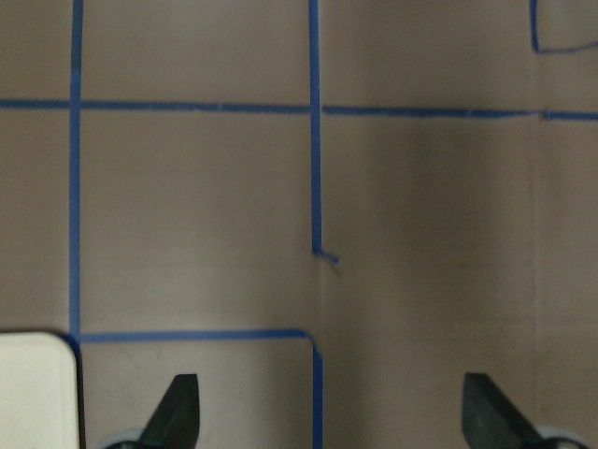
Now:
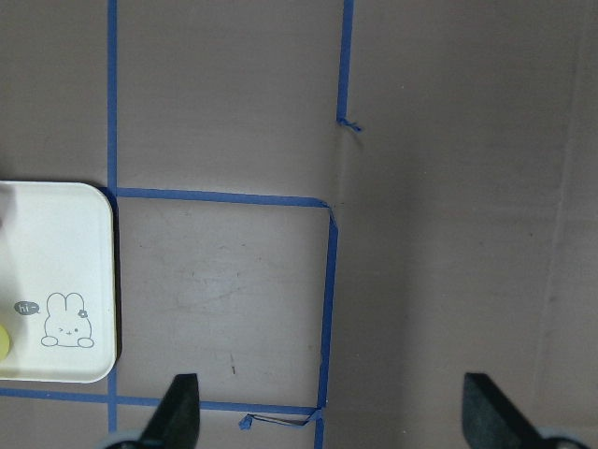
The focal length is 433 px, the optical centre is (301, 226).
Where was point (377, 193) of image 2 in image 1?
[358, 318]
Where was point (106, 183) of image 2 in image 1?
[67, 330]
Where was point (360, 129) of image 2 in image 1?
[336, 258]
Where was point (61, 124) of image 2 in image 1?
[18, 270]
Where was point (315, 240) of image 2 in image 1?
[298, 373]
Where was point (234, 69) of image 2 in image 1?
[206, 204]
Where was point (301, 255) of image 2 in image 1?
[284, 391]
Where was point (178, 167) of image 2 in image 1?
[149, 307]
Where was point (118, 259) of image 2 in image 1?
[82, 413]
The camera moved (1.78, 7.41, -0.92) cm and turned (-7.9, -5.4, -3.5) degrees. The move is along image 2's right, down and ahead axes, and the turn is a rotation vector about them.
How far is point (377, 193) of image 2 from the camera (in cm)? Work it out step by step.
In image 1: (358, 318)
Lens distortion: small
With the camera's turn undone = (358, 318) rotated by (7.9, 5.4, 3.5) degrees = (395, 262)
Parallax in y = 262 − 193 = 69 px
Pixels from centre = 262 − 226 = 36 px
Depth = (focal length × move down − pixels from centre × move ahead) / parallax = (433 × 7.41 − 36 × (-0.92)) / 69 = (3208.53 − (-33.12)) / 69 = 3241.65 / 69 = 47.0 cm
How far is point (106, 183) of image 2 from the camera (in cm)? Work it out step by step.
In image 1: (67, 330)
Lens distortion: small
With the camera's turn undone = (67, 330) rotated by (7.9, 5.4, 3.5) degrees = (118, 253)
Parallax in y = 253 − 183 = 70 px
Pixels from centre = 253 − 226 = 27 px
Depth = (focal length × move down − pixels from centre × move ahead) / parallax = (433 × 7.41 − 27 × (-0.92)) / 70 = (3208.53 − (-24.84)) / 70 = 3233.37 / 70 = 46.2 cm
